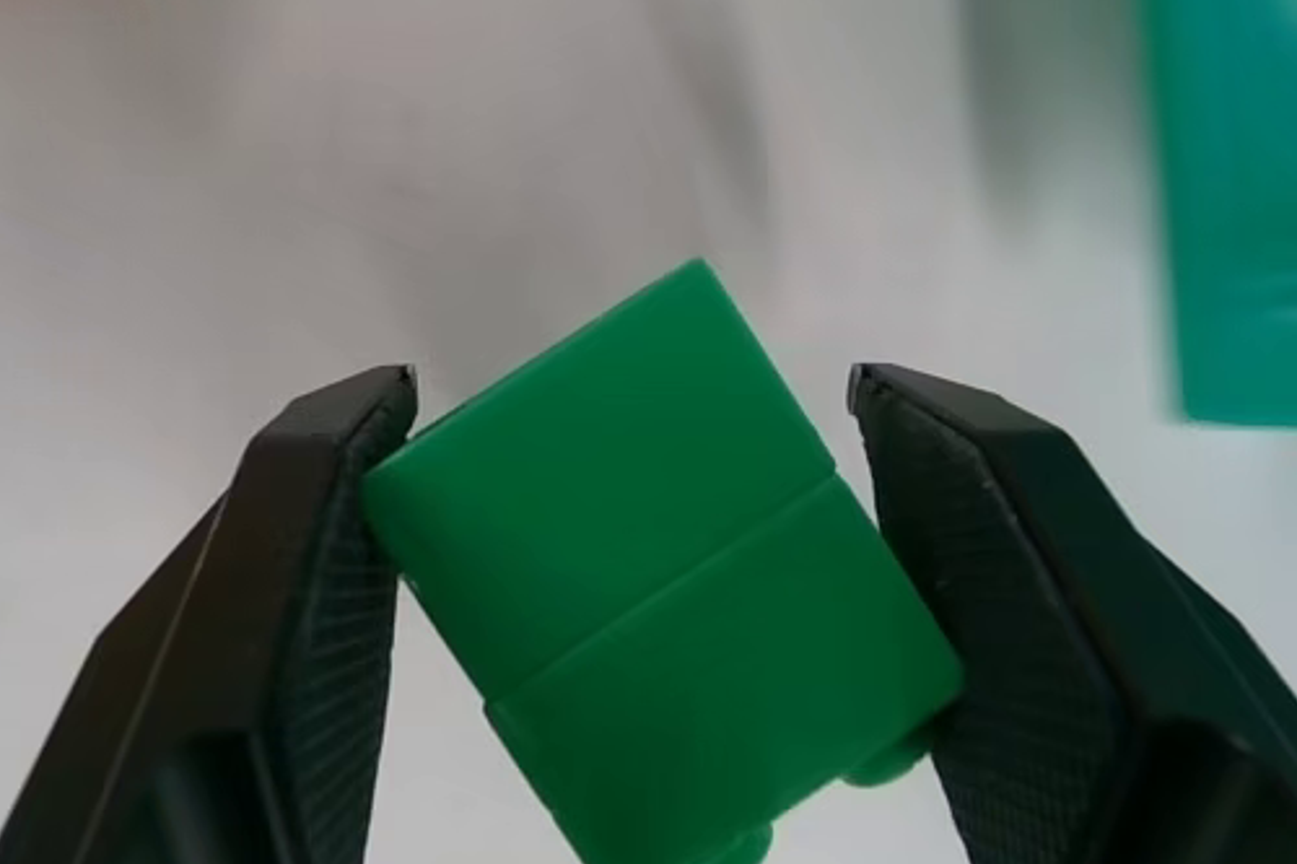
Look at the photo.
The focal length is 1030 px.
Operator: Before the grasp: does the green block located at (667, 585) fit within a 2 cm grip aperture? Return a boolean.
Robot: false
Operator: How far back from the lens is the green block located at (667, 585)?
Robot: 78 mm
